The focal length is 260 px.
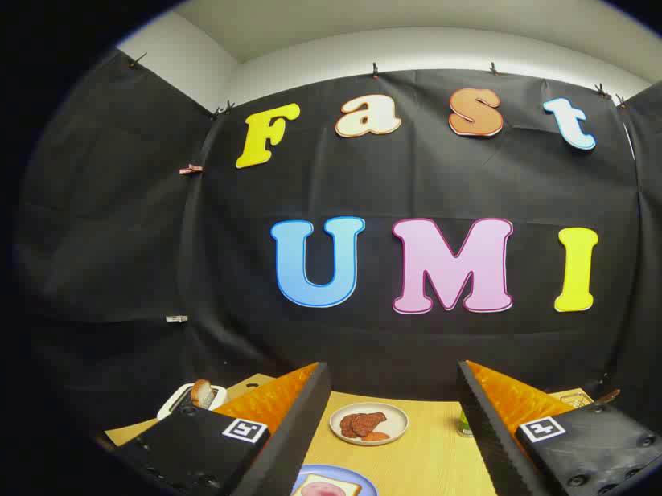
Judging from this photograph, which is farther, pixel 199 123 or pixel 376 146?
pixel 199 123

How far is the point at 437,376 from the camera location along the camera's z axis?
66.9 cm

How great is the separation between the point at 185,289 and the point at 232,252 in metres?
0.305

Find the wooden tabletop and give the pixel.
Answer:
(424, 463)

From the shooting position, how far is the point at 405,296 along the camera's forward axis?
736 mm

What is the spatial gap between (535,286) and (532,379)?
0.363 meters

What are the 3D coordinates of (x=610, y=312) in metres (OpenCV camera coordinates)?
(0.903, 0.242, 0.470)

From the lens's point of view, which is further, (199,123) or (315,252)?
(199,123)

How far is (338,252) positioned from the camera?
2.706 feet

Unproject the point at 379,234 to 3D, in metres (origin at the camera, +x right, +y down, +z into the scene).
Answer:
(0.144, -0.048, 0.786)

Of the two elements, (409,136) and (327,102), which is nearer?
(409,136)

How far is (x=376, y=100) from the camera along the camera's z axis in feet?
2.898

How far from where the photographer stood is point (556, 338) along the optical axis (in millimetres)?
546

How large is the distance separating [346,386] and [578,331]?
81.2 centimetres

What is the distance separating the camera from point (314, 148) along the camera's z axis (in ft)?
3.037

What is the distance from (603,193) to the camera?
51.7 centimetres

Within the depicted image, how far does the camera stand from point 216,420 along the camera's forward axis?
71 millimetres

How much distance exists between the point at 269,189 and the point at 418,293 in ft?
2.224
